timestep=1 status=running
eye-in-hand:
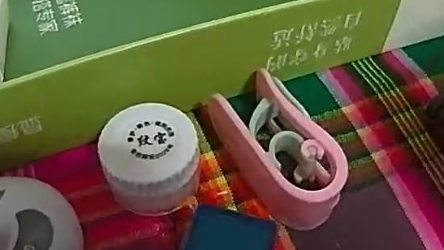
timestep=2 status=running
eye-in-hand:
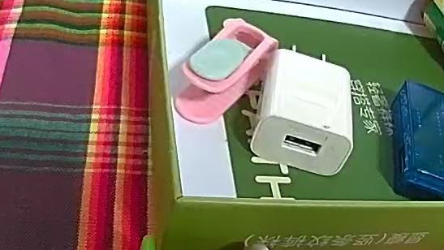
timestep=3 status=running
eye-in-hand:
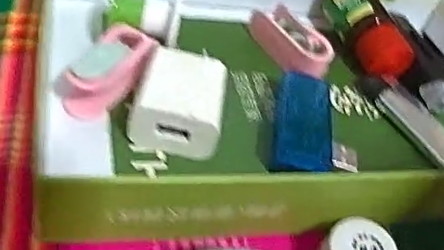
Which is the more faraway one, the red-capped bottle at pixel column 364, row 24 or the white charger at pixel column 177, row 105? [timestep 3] The red-capped bottle lies farther out.
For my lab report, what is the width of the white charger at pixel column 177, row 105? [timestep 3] 3.3 cm
